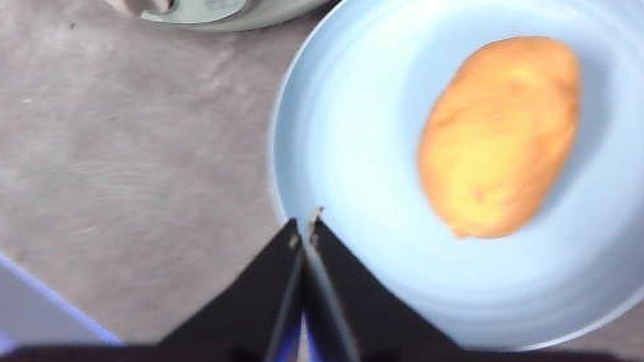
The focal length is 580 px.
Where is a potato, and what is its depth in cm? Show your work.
Pixel: (497, 136)
Edges: (451, 228), (547, 37)
Apparent size = √((547 − 451)² + (228 − 37)²) = 214 px
Real size ≈ 9.3 cm
Distance from the camera = focal length × real size / apparent size = 580 × 9.3 / 214 = 25.2 cm
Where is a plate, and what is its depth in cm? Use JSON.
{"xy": [614, 225], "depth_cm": 26.3}
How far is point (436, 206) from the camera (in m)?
0.255
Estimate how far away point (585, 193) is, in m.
0.272
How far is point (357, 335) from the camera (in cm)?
8.2
